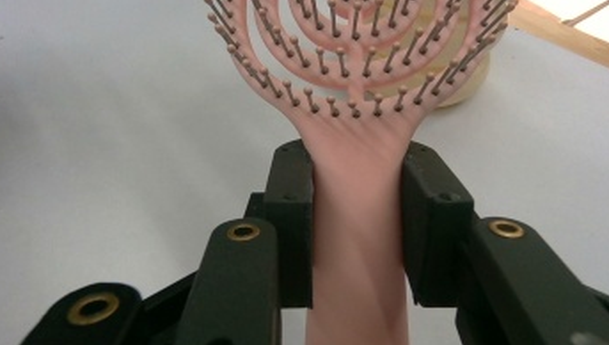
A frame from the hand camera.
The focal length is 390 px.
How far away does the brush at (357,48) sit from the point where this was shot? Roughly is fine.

Approximately 9 cm

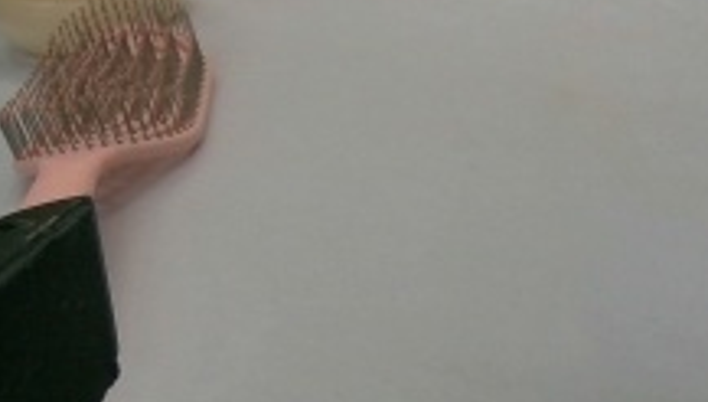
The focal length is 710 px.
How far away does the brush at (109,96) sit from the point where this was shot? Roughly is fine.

Approximately 29 cm

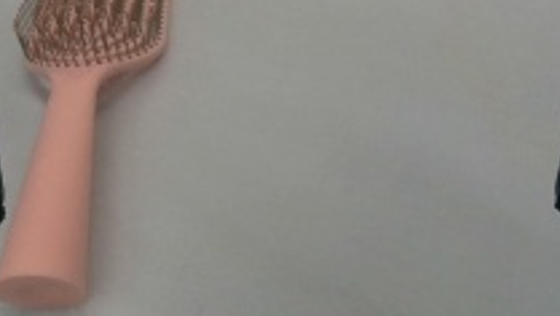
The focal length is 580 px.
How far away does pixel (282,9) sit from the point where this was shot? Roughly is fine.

Approximately 31 cm

